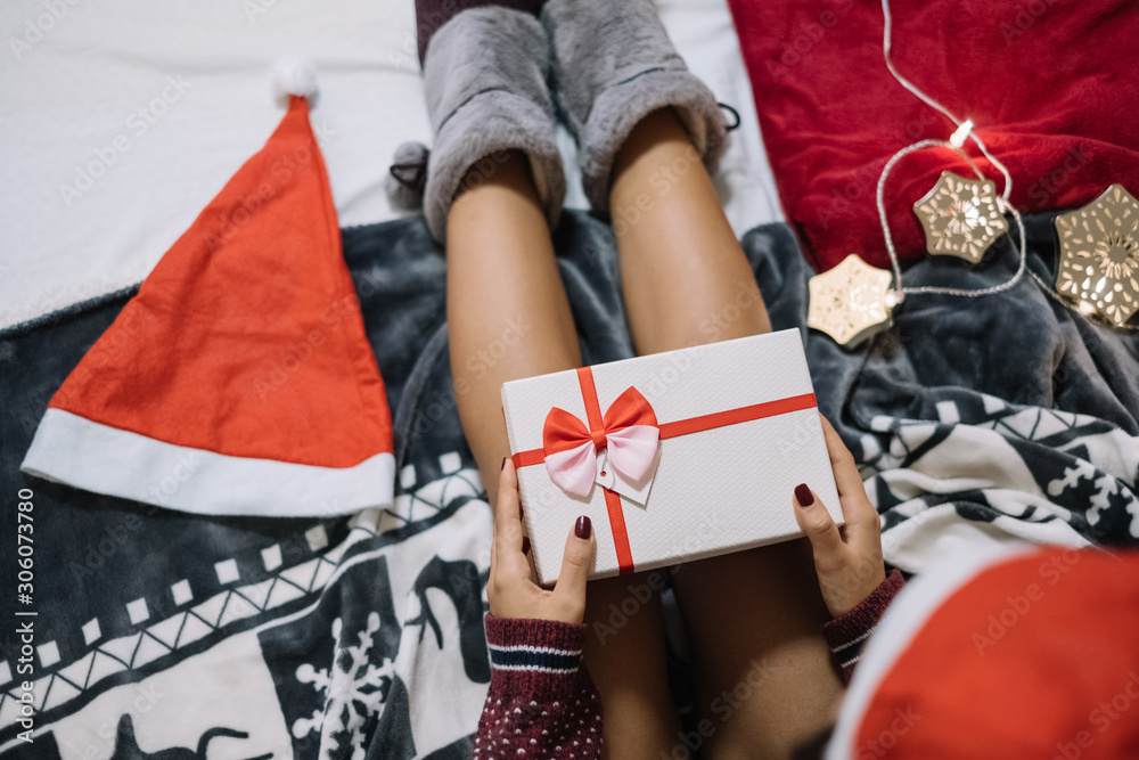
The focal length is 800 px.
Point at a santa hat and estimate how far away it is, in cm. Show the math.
Location: (235, 359)
Opposite edges: (166, 506), (310, 68)
Size in pixels = sqrt((310 - 166)**2 + (506 - 68)**2) = 461 px
Physical size ~ 39.9 cm
Distance = focal length * physical size / size in pixels = 800 * 39.9 / 461 = 69.2 cm
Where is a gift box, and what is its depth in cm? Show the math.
Location: (669, 452)
Opposite edges: (518, 480), (821, 427)
Size in pixels = sqrt((821 - 518)**2 + (480 - 427)**2) = 308 px
Physical size ~ 20.8 cm
Distance = focal length * physical size / size in pixels = 800 * 20.8 / 308 = 54.0 cm
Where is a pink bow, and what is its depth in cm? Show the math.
Location: (612, 435)
Opposite edges: (546, 462), (656, 424)
Size in pixels = sqrt((656 - 546)**2 + (462 - 424)**2) = 116 px
Physical size ~ 7.8 cm
Distance = focal length * physical size / size in pixels = 800 * 7.8 / 116 = 53.8 cm
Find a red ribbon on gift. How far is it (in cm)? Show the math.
Location: (632, 417)
Opposite edges: (514, 463), (814, 399)
Size in pixels = sqrt((814 - 514)**2 + (463 - 399)**2) = 307 px
Physical size ~ 20.6 cm
Distance = focal length * physical size / size in pixels = 800 * 20.6 / 307 = 53.7 cm
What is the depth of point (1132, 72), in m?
0.706
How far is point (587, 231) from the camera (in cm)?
78.0
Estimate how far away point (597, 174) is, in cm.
74.1
